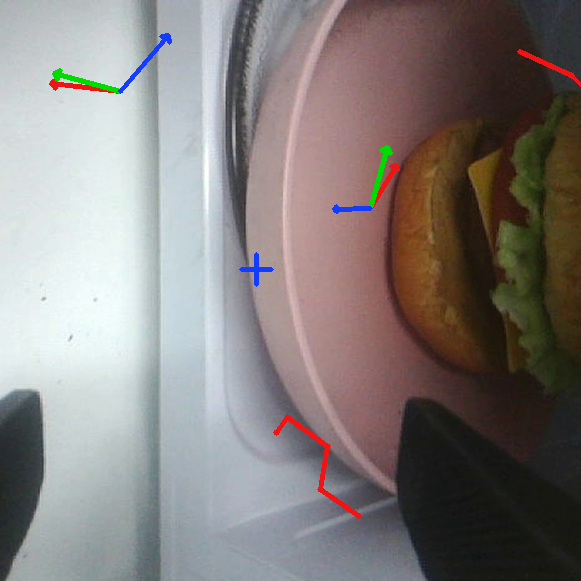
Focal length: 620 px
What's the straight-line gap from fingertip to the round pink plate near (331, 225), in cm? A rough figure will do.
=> 12
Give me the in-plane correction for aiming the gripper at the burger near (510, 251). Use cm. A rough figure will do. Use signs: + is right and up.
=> 9, 1
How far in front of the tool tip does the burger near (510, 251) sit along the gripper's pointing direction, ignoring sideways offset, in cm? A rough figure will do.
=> 8
